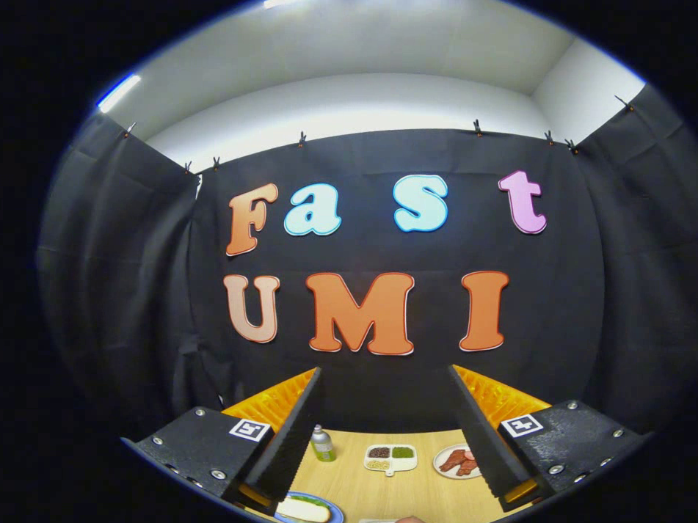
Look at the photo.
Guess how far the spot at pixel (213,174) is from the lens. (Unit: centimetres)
Approx. 117.5 centimetres
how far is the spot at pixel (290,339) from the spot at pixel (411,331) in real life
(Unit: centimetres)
Approx. 44.6 centimetres
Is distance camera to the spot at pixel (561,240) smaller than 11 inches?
No
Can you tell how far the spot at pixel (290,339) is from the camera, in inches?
Approx. 33.1 inches
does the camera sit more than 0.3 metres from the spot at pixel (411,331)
Yes
